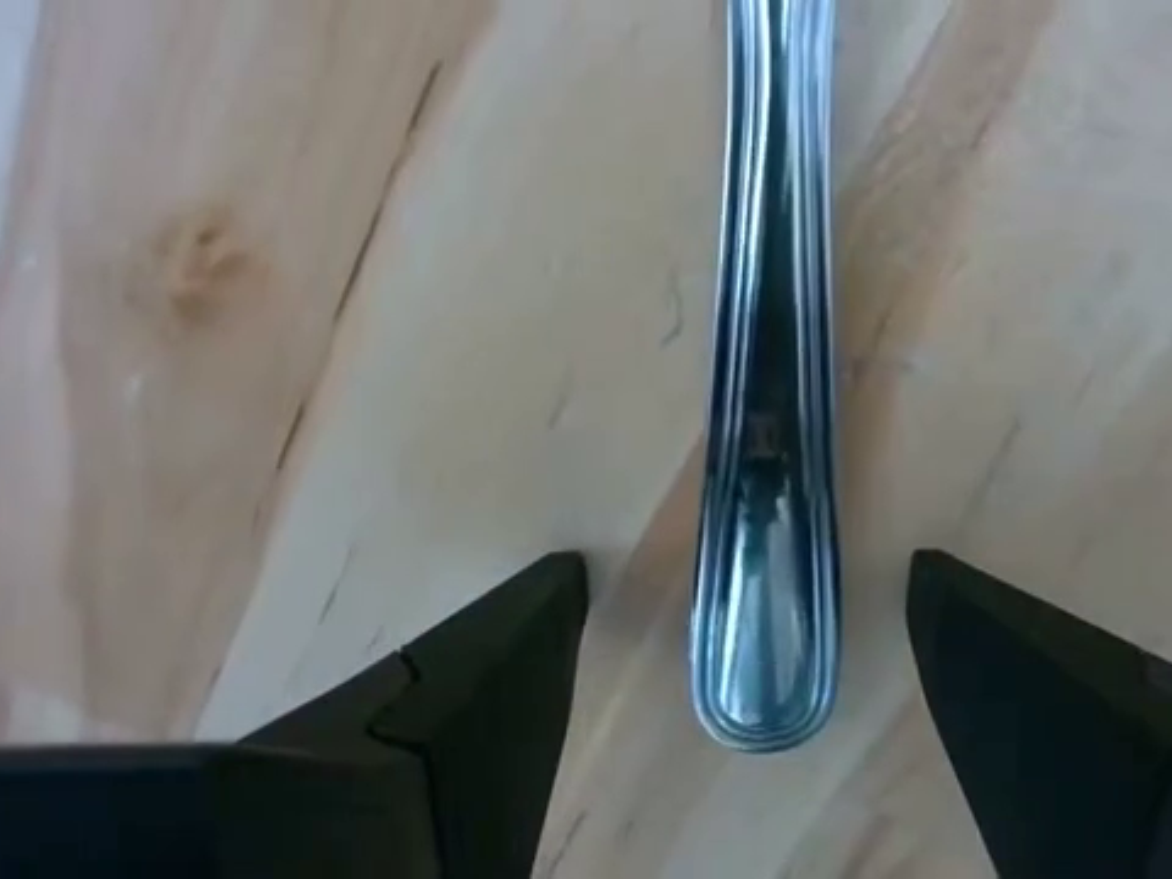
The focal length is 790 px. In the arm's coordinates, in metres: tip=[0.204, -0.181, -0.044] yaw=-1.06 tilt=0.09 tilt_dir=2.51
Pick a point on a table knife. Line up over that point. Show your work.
Table knife: at (767, 367)
Spot straight below the gripper: (744, 584)
Error right in the image ~ 0.002 m
Error up in the image ~ 0.034 m
Image right, in the arm's axes = (cos(yaw), sin(yaw)) = (cos(-1.06), sin(-1.06)) = (0.489, -0.872)
Image up, in the arm's axes = (-sin(yaw), cos(yaw)) = (0.872, 0.489)
Move = error right * image right + error up * image up = 0.002 * (0.489, -0.872) + 0.034 * (0.872, 0.489) = (0.031, 0.015) m
Target = tip + move = (0.204, -0.181) + (0.031, 0.015) = (0.235, -0.166) m
Length of the move = sqrt(0.031**2 + 0.015**2) = 0.034 m
Lined up before the move (within 0.02 m)? 0.034 >= 0.02, so no
